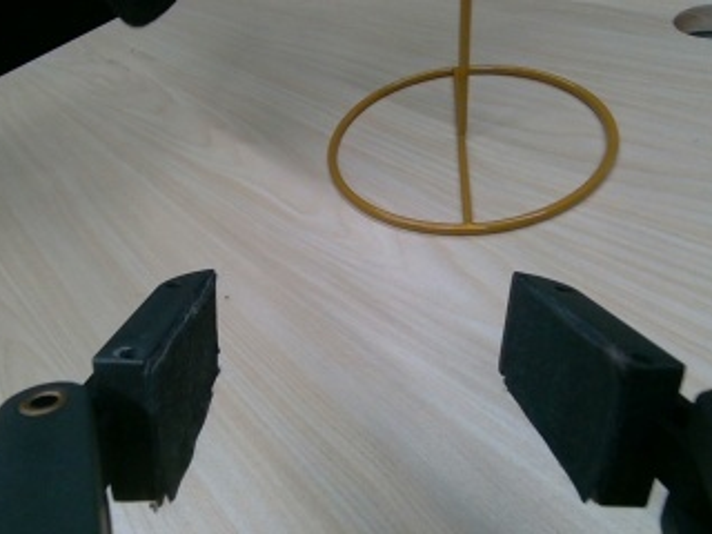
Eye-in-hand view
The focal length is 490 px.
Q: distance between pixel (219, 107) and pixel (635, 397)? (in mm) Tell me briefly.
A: Around 360 mm.
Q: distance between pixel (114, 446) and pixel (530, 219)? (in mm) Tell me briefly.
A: Around 214 mm.
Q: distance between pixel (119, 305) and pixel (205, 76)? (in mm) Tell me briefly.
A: Around 248 mm.
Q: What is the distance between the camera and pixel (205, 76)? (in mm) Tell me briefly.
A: 410 mm from the camera.
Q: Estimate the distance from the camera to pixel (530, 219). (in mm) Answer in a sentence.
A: Its depth is about 239 mm.
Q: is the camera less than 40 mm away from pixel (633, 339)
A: no
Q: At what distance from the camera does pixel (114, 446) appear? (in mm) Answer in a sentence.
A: The camera is 66 mm from pixel (114, 446).
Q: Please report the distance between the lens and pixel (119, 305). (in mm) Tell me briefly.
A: 246 mm.
